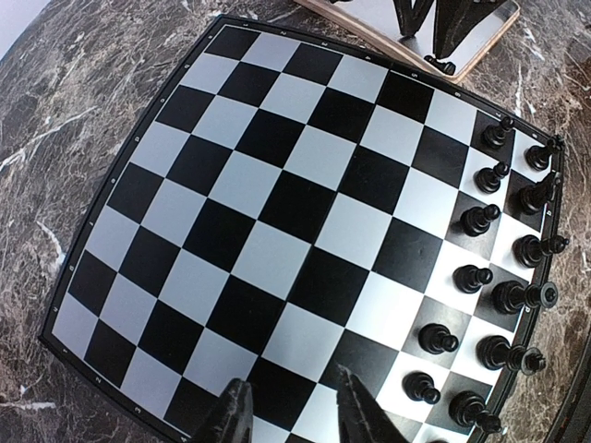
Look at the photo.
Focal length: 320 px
1. depth of the small black pawn at [471, 279]
I need it in centimeters. A rough figure will do.
14
2. alignment move for the tiny pawn at [495, 133] in centimeters? A rough figure will do. Positive means right and down.
(12, -7)
3. Q: in the end effector's frame, how should the end effector translate to align with the small black pawn at [471, 279] in centimeters? A rough figure will do. Positive means right and down.
(9, 0)
4. From the gripper's perspective, how far above or below its aim is the board at [270, 240] in centimeters? A rough figure will do. Positive means down.
-1
5. You're trying to reach the board at [270, 240]. Move left or right?
left
6. Ignoring left-right and up-down, how far ahead of the fingers along the tool axis is the board at [270, 240] in centimeters? A rough figure will do.
8
